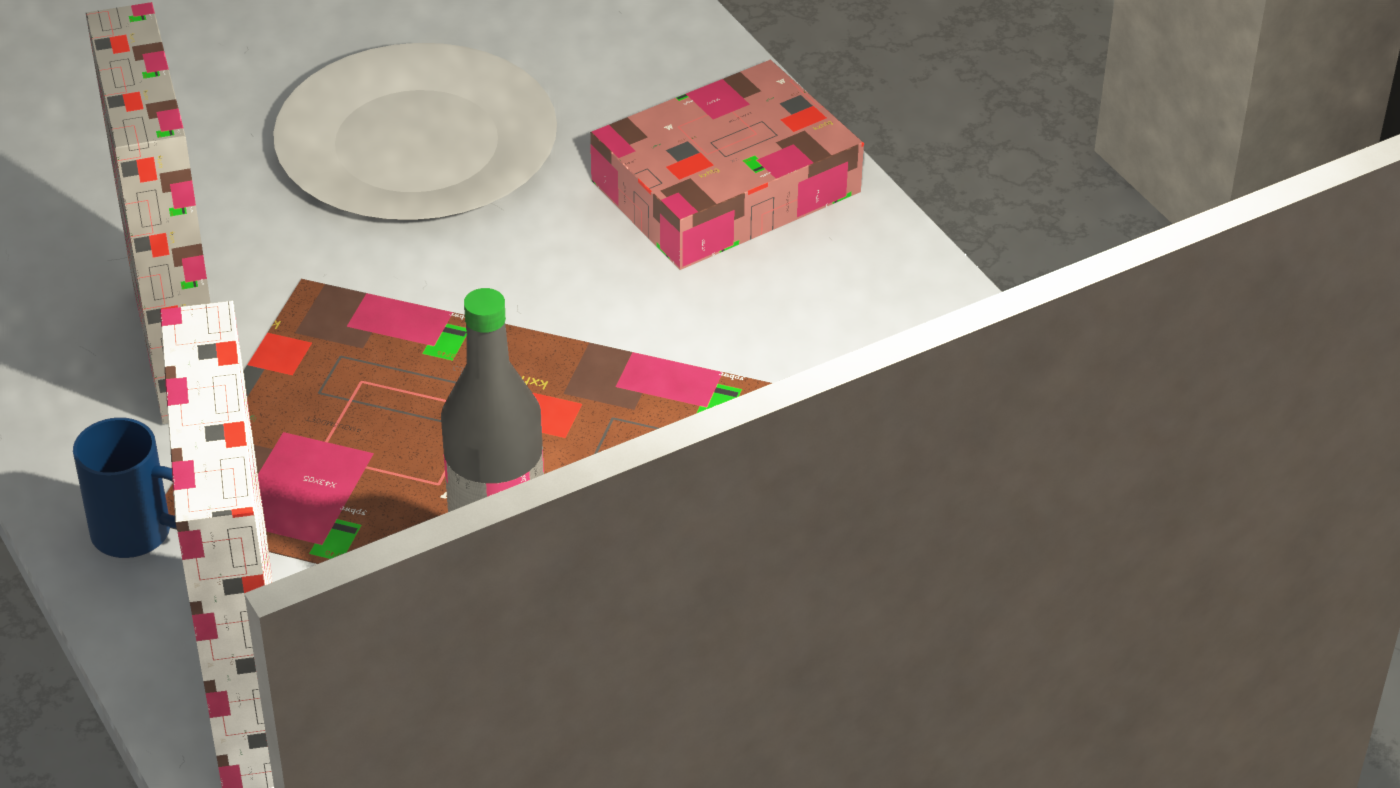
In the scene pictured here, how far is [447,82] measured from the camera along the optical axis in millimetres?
2740

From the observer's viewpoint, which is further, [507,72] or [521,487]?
[507,72]

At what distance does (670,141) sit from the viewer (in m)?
2.60

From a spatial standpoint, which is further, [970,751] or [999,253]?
[999,253]

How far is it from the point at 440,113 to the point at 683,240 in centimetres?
32.1

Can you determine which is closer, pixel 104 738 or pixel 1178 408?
pixel 1178 408

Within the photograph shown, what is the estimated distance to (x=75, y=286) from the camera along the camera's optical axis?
2535 mm

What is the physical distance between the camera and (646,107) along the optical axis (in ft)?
8.95

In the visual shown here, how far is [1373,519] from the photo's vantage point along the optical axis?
206.1 cm

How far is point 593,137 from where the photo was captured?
260.3 cm

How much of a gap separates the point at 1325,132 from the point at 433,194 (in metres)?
1.52

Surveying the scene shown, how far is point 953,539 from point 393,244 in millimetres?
925

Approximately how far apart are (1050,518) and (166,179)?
0.80m

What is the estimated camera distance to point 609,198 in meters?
2.63

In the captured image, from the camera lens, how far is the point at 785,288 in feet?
8.33

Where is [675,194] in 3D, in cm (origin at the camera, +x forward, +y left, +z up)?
(254.0, 2.2, 17.8)

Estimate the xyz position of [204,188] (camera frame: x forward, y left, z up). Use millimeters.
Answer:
(2634, 459, 190)
